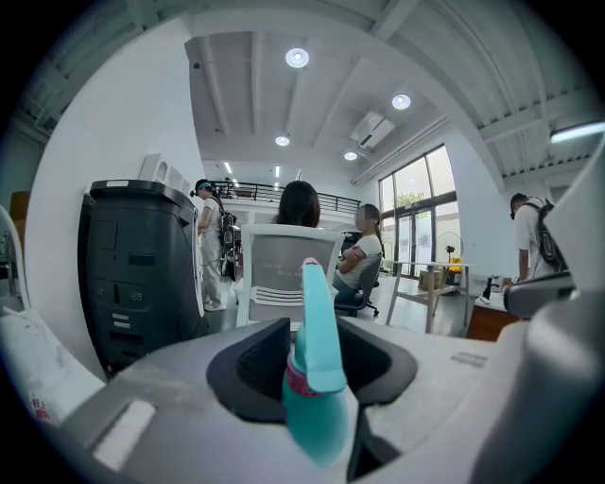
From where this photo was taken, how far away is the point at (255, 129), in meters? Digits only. 4.272
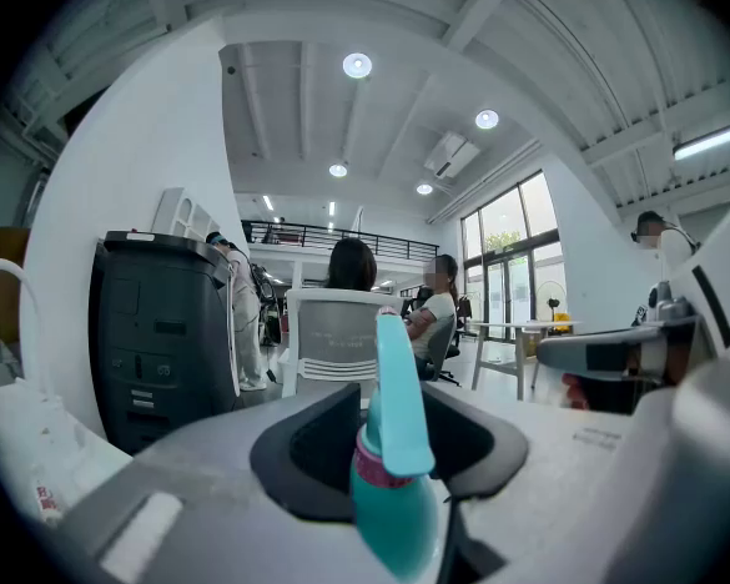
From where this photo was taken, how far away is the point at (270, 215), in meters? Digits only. 5.685
